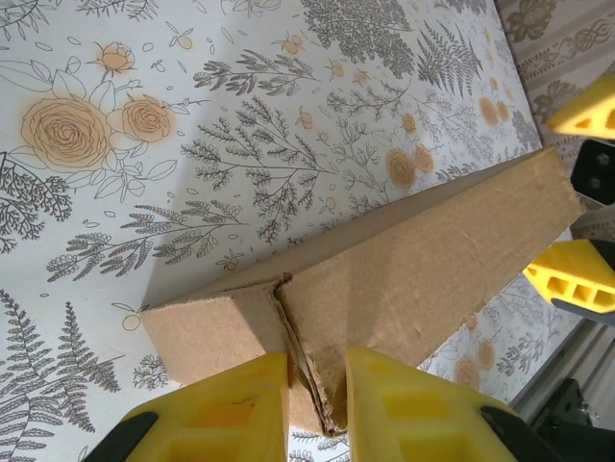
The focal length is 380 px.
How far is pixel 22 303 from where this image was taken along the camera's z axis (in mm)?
169

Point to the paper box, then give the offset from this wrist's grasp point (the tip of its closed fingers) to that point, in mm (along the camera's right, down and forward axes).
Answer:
(423, 260), offset (34, -25, 26)

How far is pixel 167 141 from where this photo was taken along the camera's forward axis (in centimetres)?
22.4

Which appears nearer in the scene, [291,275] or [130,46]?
[291,275]

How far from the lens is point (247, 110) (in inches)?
10.32

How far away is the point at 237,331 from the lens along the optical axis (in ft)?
0.370

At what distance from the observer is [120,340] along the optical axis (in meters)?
0.188

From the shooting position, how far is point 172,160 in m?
0.223

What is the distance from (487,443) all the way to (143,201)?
201 mm

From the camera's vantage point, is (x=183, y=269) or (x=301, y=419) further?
(x=183, y=269)

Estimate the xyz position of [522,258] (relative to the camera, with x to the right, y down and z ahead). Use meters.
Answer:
(0.089, 0.011, 0.156)

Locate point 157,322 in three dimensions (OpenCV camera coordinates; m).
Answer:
(-0.072, 0.043, 0.175)

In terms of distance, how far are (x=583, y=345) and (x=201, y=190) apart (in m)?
0.540

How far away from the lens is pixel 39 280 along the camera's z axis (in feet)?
0.571

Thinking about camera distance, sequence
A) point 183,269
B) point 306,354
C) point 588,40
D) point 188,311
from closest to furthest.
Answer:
point 306,354, point 188,311, point 183,269, point 588,40

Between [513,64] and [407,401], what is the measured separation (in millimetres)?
630

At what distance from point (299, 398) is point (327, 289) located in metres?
0.029

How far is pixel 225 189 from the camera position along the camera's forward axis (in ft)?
0.786
